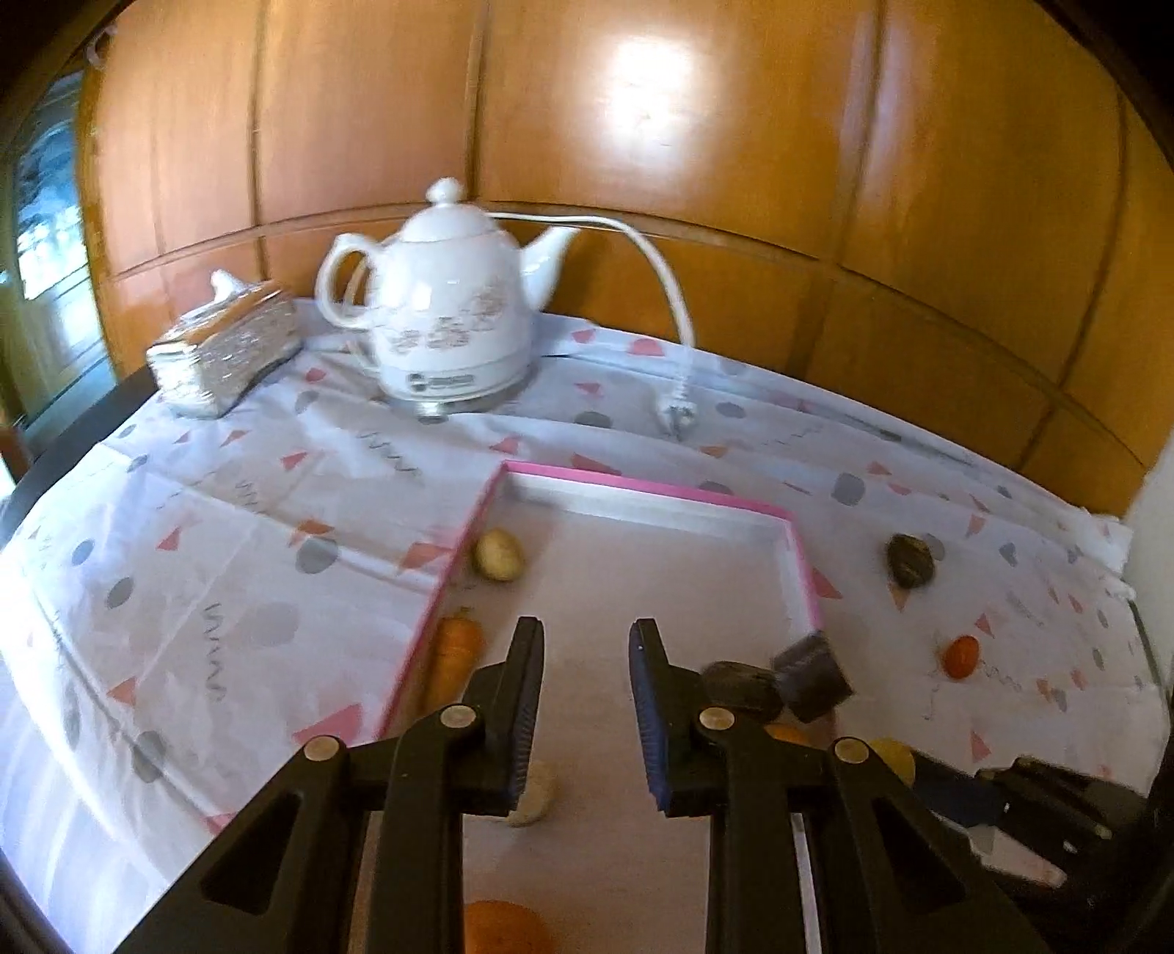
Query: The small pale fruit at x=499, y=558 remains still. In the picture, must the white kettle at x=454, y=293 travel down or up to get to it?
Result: down
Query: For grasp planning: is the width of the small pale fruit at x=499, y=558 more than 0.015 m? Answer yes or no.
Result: yes
